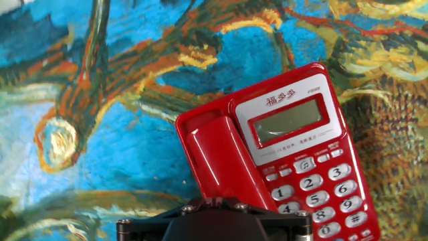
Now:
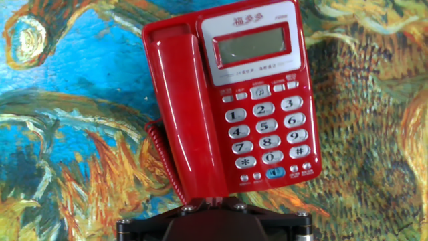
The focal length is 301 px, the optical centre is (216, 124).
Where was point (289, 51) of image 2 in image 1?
[328, 121]
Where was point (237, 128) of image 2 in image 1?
[287, 205]
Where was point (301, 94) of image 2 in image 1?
[347, 161]
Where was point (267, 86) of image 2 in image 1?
[311, 158]
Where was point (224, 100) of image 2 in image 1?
[268, 179]
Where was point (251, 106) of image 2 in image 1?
[297, 181]
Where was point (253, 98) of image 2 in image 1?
[298, 172]
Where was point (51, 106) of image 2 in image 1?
[90, 205]
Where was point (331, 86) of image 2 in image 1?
[372, 143]
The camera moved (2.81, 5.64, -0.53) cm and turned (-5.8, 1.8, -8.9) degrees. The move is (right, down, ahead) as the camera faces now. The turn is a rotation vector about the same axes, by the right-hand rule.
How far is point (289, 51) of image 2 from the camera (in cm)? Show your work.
Match in image 1: (328, 121)
Lens distortion: small
Without the rotation = (328, 121) rotated by (5.8, -1.8, 8.9) degrees = (319, 107)
Parallax in y = 107 - 51 = 56 px
Pixels from centre = 107 - 124 = -17 px
Depth = (focal length * move down - pixels from centre * move ahead) / parallax = (301 * 5.64 - (-17) * (-0.53)) / 56 = (1697.64 - 9.01) / 56 = 1688.63 / 56 = 30.2 cm
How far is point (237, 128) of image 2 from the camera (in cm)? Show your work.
Match in image 1: (287, 205)
Lens distortion: small
Without the rotation = (287, 205) rotated by (5.8, -1.8, 8.9) degrees = (265, 182)
Parallax in y = 182 - 128 = 54 px
Pixels from centre = 182 - 124 = 58 px
Depth = (focal length * move down - pixels from centre * move ahead) / parallax = (301 * 5.64 - 58 * (-0.53)) / 54 = (1697.64 - (-30.74)) / 54 = 1728.38 / 54 = 32.0 cm
